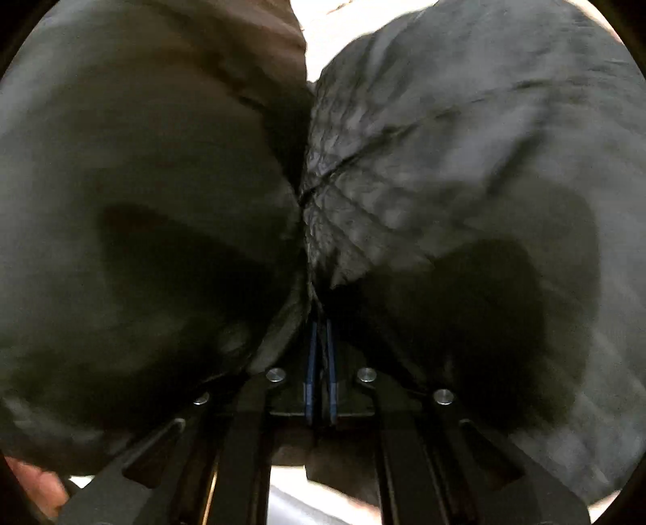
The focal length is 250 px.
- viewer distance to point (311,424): 7 centimeters
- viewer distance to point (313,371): 9 centimeters
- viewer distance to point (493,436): 4 centimeters
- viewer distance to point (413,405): 7 centimeters
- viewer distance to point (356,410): 7 centimeters
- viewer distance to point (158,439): 5 centimeters
